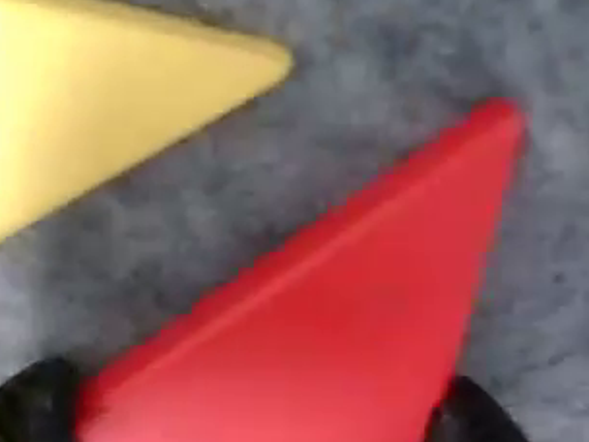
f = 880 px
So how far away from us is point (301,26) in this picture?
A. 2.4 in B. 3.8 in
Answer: B. 3.8 in
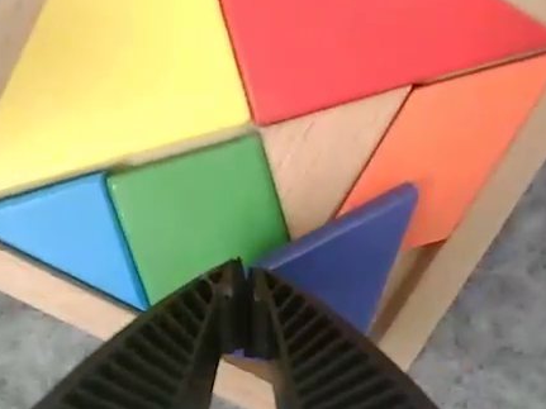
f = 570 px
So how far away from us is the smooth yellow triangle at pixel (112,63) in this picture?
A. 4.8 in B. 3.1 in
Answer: A. 4.8 in
